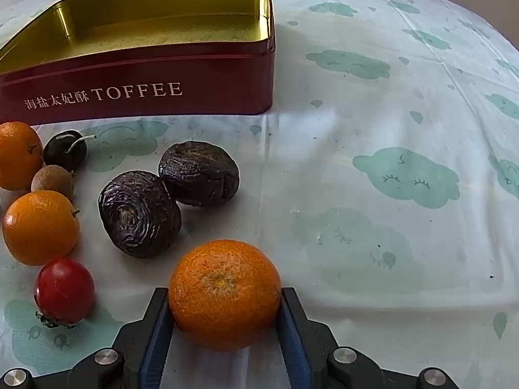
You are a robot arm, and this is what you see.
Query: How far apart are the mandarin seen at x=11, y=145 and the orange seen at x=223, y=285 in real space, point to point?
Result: approx. 5.6 inches
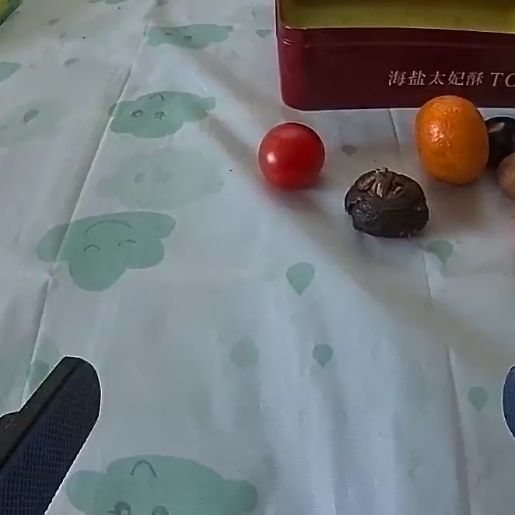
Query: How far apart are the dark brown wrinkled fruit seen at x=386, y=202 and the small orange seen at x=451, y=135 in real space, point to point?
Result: approx. 1.7 inches
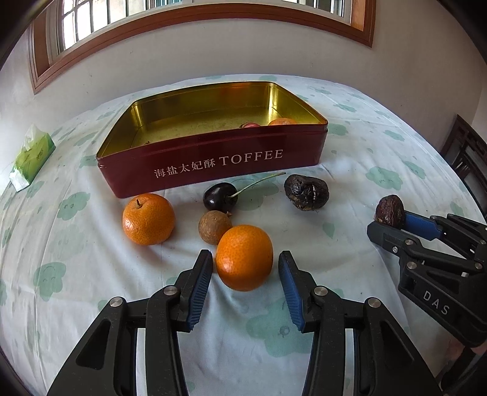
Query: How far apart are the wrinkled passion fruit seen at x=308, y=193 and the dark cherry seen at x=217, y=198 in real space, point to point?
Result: approx. 2.7 inches
